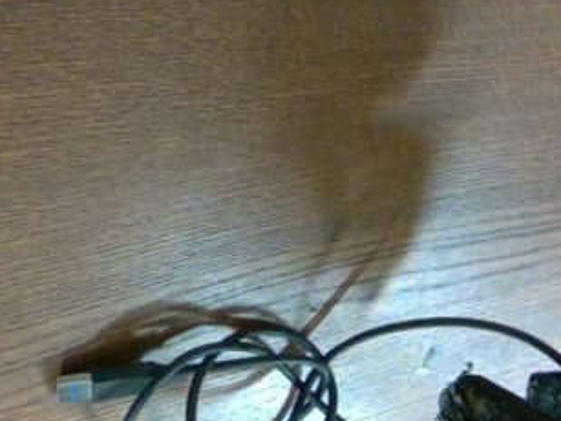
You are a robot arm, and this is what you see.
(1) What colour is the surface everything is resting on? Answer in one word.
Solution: Brown
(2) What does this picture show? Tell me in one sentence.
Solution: A loosely coiled black cable with a silver-tipped USB-style plug lies on a brown wood-grain surface, with a shadow across it and dark gripper-like tips at the lower right.
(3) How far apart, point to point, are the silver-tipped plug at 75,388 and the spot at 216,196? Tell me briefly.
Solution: Roughly 9.0 cm in a straight line.
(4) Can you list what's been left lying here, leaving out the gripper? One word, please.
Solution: Cable
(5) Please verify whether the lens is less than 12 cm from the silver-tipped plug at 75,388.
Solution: nope
